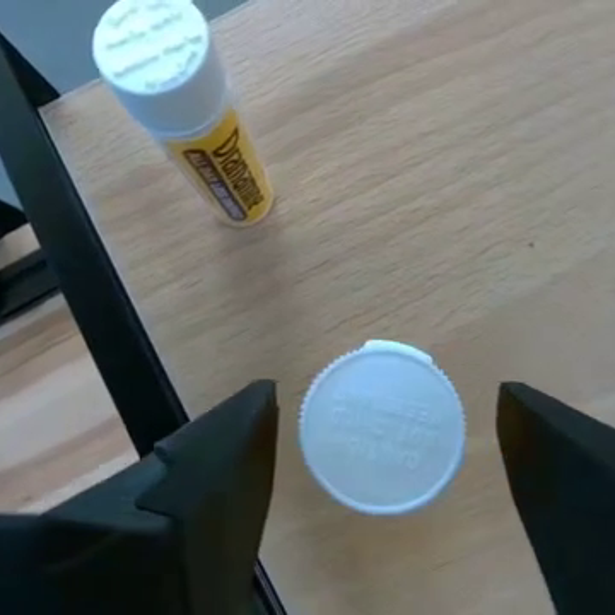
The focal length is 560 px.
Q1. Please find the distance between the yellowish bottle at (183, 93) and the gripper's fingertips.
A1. 6.9 cm

